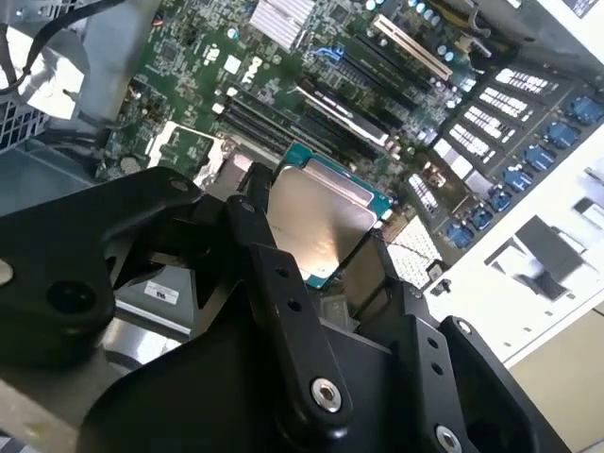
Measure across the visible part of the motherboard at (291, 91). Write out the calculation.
Physical span ~ 32.2 cm
Endpoints: (131, 84), (461, 99)
Span in the image = sqrt((461 - 131)**2 + (99 - 84)**2) = 330 px
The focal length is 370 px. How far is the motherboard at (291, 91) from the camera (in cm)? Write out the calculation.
Depth = focal length * physical span / span in the image = 370 * 32.2 / 330 = 36.1 cm
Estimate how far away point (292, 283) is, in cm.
8.4
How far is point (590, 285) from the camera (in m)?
0.530
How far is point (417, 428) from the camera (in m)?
0.067
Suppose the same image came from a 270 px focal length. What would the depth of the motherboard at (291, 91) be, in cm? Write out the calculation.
Depth = focal length * physical span / span in the image = 270 * 32.2 / 330 = 26.3 cm
